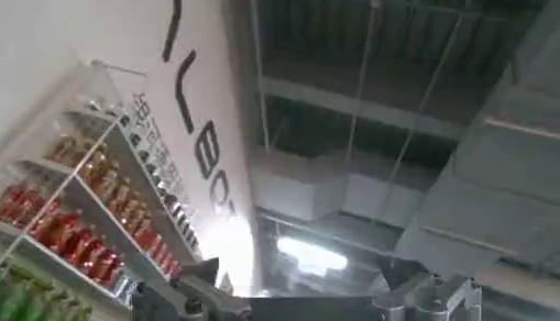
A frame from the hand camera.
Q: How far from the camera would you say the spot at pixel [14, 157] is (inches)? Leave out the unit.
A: 62.0
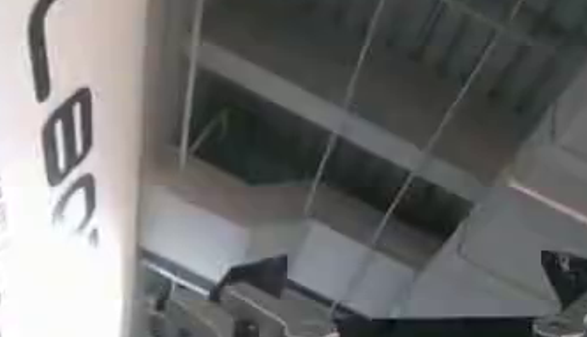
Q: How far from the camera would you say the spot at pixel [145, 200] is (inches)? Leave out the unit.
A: 218.0
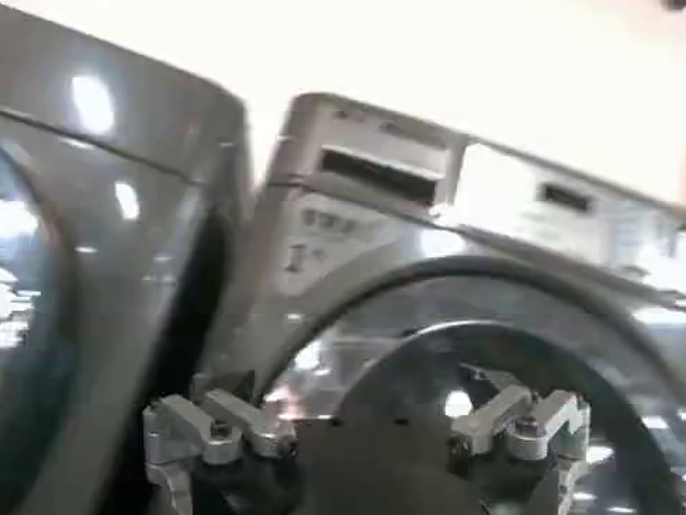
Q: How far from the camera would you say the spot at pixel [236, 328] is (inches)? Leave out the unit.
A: 19.8
